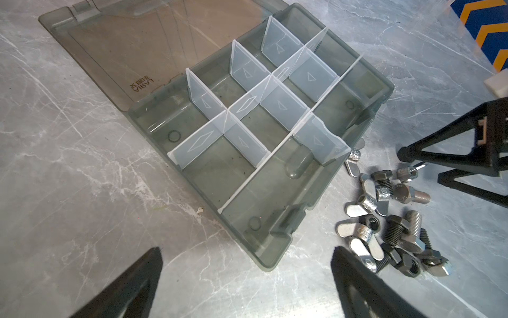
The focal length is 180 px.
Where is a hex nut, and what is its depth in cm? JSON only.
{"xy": [367, 220], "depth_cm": 22.8}
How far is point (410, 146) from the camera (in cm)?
23.5
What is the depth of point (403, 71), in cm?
35.6
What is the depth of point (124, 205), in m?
0.191
